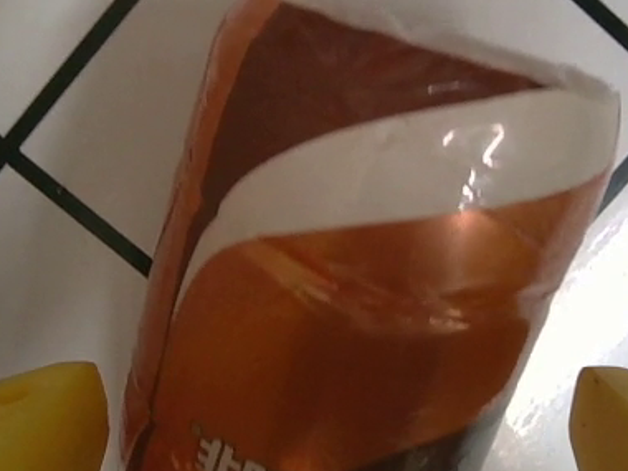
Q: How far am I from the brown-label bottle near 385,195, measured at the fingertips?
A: 0.038 metres
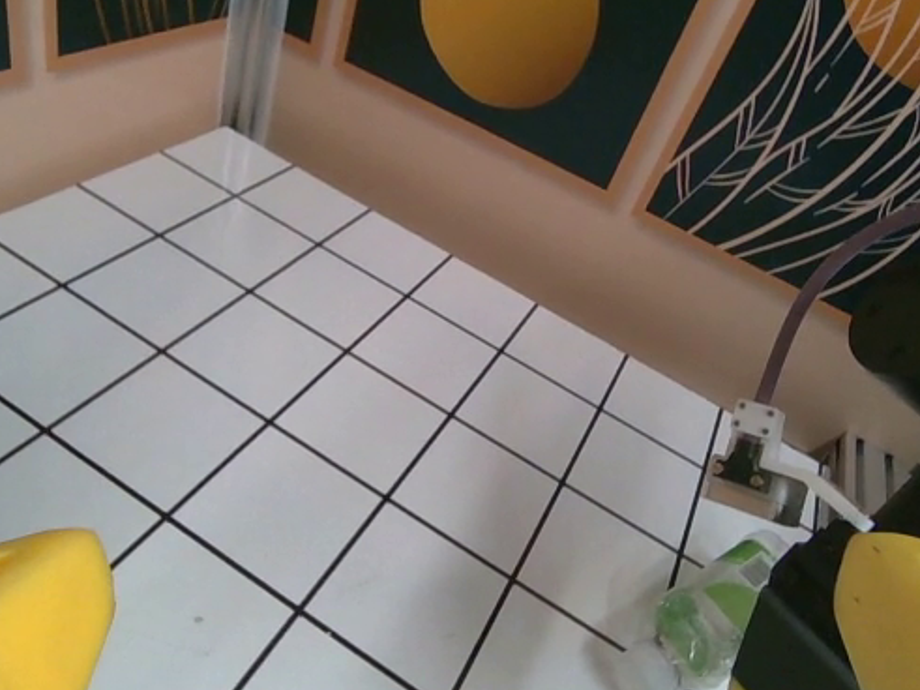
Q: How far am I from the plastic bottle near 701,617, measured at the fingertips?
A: 0.410 metres
